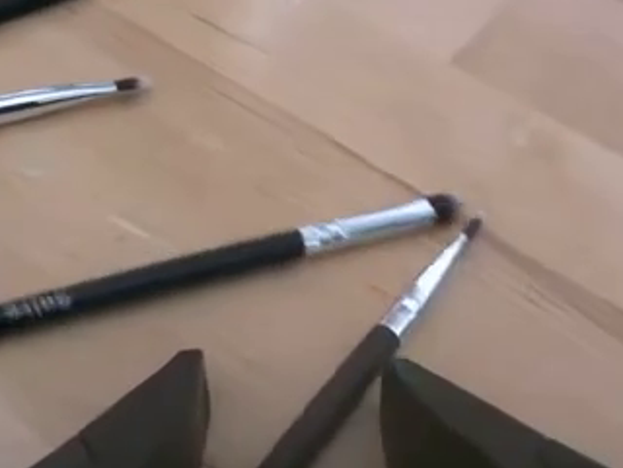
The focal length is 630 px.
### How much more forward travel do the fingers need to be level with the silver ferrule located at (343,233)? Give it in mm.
approx. 21 mm

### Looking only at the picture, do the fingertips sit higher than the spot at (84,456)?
yes

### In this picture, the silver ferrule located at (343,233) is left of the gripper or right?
right

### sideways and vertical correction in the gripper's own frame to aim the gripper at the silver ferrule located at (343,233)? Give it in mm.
right: 10 mm, up: 21 mm

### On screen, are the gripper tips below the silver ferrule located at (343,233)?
yes

